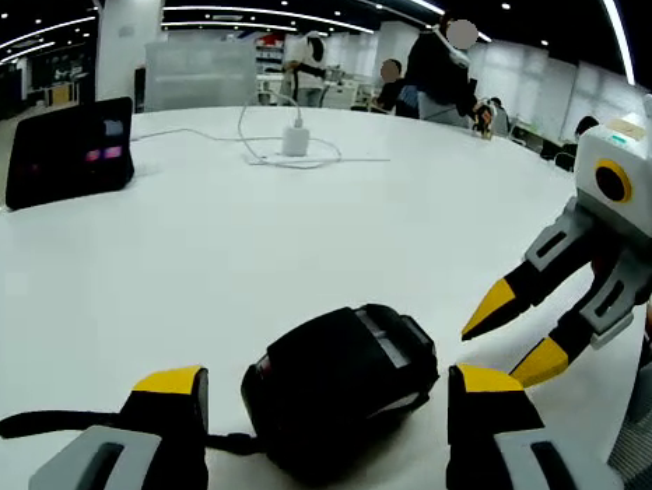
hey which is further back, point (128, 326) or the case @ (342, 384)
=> Point (128, 326)
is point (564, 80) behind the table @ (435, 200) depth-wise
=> Yes
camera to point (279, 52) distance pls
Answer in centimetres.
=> Roughly 463.6 cm
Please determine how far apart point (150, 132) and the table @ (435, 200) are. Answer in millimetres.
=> Roughly 654 mm
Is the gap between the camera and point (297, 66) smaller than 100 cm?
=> No
